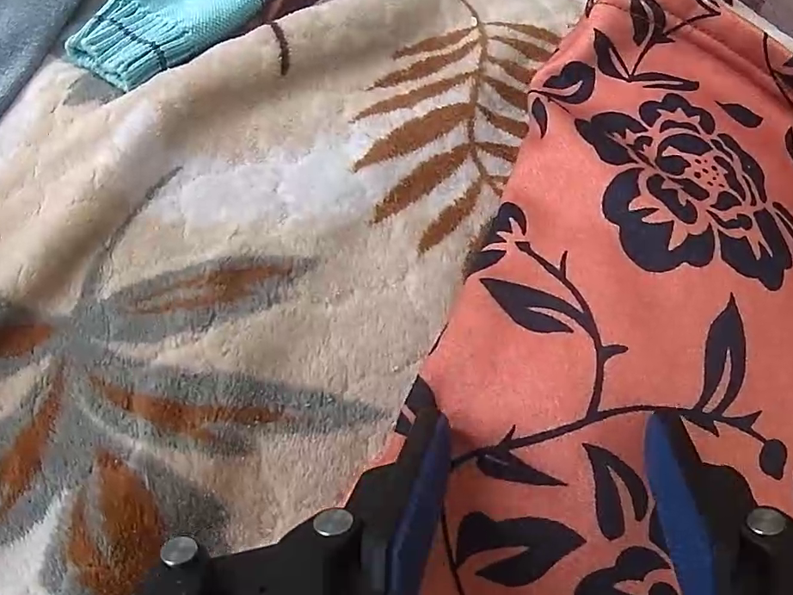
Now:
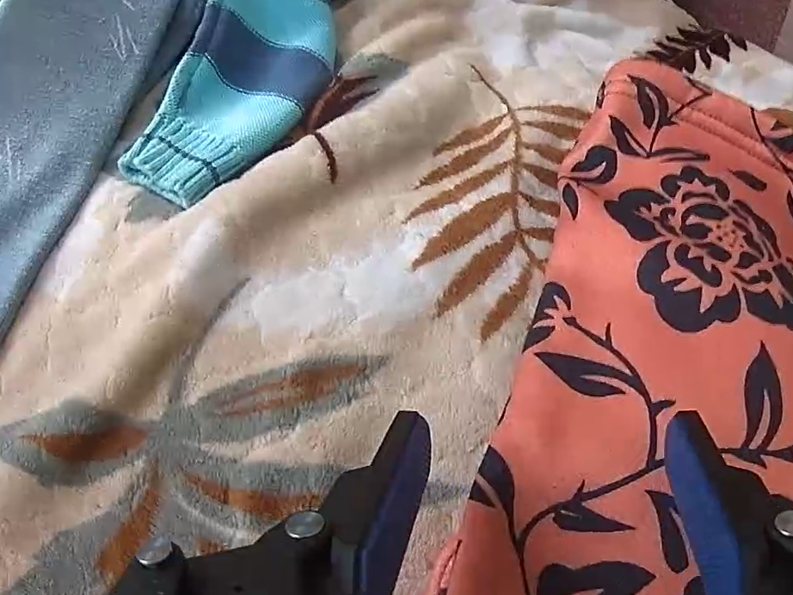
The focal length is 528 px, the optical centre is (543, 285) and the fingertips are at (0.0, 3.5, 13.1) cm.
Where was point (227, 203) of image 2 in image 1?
[168, 87]
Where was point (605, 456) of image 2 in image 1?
[543, 401]
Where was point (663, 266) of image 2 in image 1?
[633, 194]
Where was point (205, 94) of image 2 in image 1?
out of view
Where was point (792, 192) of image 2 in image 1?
out of view
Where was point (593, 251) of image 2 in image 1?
[558, 171]
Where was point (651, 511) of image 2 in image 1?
[586, 468]
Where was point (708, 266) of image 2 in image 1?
[682, 201]
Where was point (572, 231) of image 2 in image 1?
[537, 148]
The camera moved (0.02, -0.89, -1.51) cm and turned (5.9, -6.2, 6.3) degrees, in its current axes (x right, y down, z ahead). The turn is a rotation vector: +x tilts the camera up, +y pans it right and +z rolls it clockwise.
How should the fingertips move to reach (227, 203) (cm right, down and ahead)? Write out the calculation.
In image 1: (168, 87)
Lens distortion: too large to triangulate
Depth ≈ 18.0 cm
Right of the camera ≈ -12.5 cm
Down from the camera ≈ -3.3 cm
From the fingertips = (right, down, depth) - fingertips = (-12.5, -3.3, 18.0) - (0.0, 3.5, 13.1) = (-12.5, -6.8, 4.9) cm
Between the fingers? no
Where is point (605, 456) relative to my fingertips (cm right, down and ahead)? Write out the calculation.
In image 1: (543, 401)
Lens distortion: too large to triangulate
Depth ≈ 13.8 cm
Right of the camera ≈ 1.7 cm
Down from the camera ≈ 4.6 cm
From the fingertips = (right, down, depth) - fingertips = (1.7, 4.6, 13.8) - (0.0, 3.5, 13.1) = (1.7, 1.1, 0.7) cm
Between the fingers? maybe
